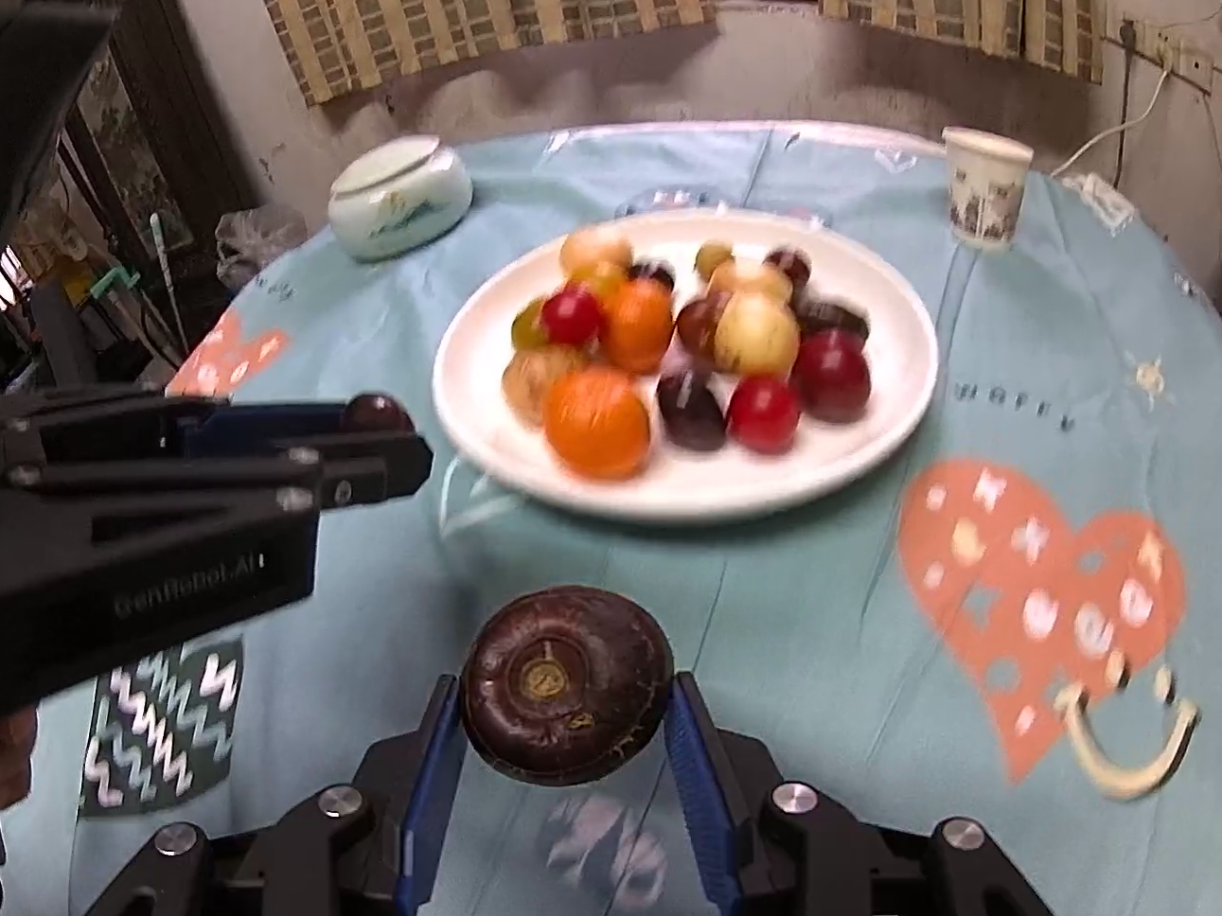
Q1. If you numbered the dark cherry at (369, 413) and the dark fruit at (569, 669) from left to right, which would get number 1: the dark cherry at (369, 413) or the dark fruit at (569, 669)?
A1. the dark cherry

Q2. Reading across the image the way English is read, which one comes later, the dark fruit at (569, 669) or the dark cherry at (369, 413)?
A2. the dark fruit

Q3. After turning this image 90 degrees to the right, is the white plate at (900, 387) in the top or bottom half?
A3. bottom

